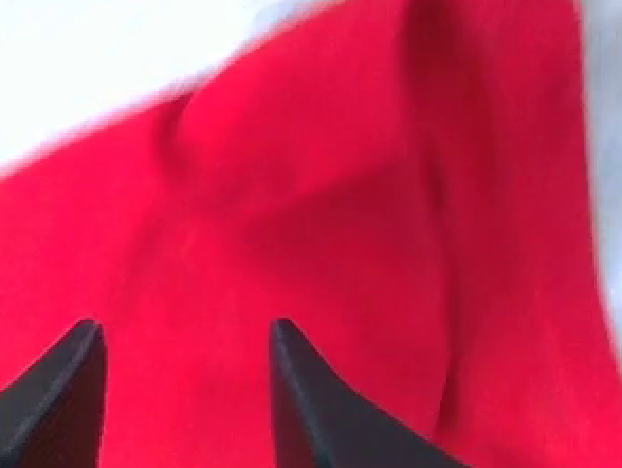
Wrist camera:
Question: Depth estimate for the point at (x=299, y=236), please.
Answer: 19.8 cm

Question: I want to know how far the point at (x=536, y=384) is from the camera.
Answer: 19.6 cm

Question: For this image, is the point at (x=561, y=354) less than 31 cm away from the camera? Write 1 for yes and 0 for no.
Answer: 1

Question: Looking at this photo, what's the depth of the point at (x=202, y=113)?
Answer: 19.4 cm

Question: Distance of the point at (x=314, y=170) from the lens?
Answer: 19.2 cm

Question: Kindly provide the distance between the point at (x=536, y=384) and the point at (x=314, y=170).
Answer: 7.0 cm

